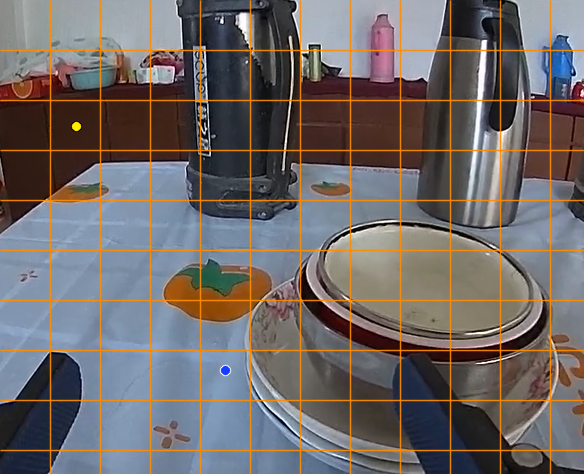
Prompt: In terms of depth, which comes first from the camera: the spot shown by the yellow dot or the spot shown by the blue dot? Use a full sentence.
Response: In the comparison between the spot shown by the yellow dot and the spot shown by the blue dot, the closer to the camera is the spot shown by the blue dot.

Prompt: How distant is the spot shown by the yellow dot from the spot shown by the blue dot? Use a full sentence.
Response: In the real scene, the spot shown by the blue dot and the spot shown by the yellow dot are separated by 2311mm, point to point.

